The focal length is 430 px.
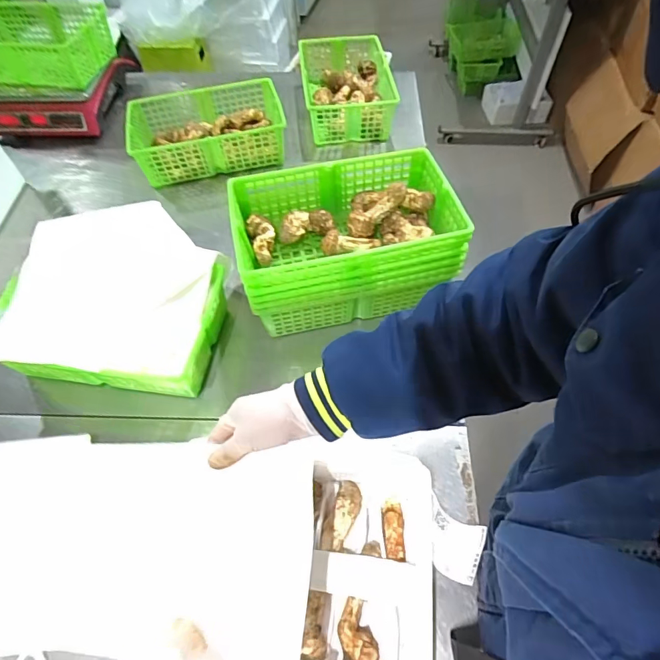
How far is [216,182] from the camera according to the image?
970 mm

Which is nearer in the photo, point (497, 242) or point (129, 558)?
point (129, 558)

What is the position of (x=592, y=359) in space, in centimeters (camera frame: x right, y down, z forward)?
(13.5, 1.5, 22.1)

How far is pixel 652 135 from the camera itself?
153.5 cm

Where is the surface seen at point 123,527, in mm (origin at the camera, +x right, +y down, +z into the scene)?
(-222, 212, 461)

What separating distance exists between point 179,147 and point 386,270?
549 millimetres

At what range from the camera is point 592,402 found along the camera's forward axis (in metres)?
0.219

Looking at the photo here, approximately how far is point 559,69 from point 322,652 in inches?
98.02

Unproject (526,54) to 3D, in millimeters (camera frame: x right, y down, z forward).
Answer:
(1005, -1407, 2191)

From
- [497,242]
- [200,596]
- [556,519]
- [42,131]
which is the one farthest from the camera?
[497,242]

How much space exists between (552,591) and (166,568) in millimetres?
399

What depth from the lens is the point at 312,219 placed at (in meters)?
0.715

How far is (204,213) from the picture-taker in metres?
0.921

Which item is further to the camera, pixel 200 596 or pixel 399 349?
pixel 200 596

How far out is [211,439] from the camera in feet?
1.503

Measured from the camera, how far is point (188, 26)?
2.203 metres

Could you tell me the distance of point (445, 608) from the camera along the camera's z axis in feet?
1.720

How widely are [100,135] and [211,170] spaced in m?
0.322

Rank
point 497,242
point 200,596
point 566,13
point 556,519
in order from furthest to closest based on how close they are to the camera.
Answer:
1. point 497,242
2. point 566,13
3. point 200,596
4. point 556,519

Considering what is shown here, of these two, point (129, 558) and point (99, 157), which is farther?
point (99, 157)

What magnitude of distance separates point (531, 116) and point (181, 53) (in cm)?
192.7

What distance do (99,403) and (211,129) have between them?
2.178 feet

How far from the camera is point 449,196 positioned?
2.176 feet
